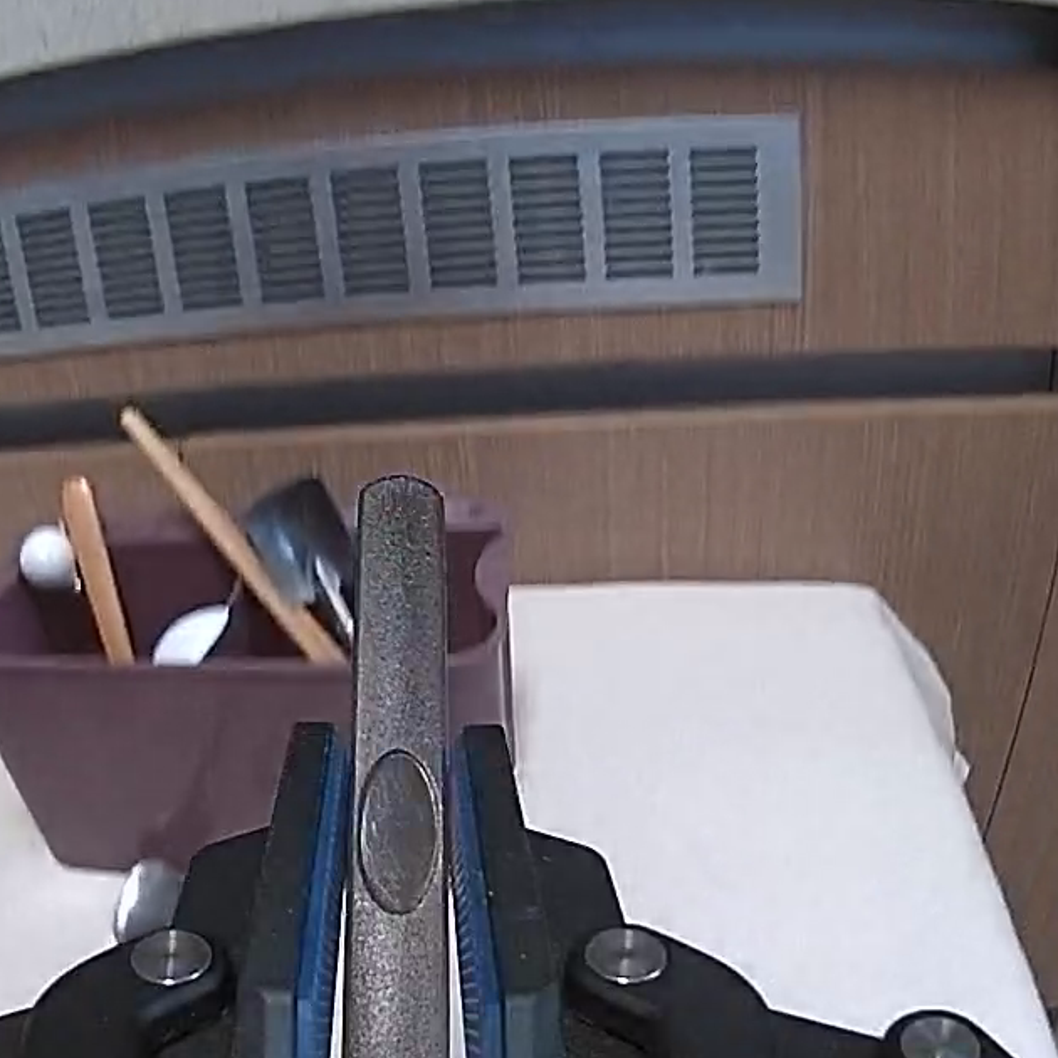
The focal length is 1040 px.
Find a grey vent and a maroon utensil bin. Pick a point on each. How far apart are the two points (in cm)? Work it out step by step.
Grey vent: pixel (670, 210), depth ≈ 41.1 cm
Maroon utensil bin: pixel (130, 763), depth ≈ 33.0 cm
Difference across the image ≈ 29.1 cm
Depth difference = 41.1 - 33.0 = 8.1 cm
Distance = √(difference across the image² + depth difference²) = √(29.1² + 8.1²) = 30.2 cm
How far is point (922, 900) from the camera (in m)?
0.298
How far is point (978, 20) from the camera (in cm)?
35.5
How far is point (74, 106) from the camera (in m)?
0.423
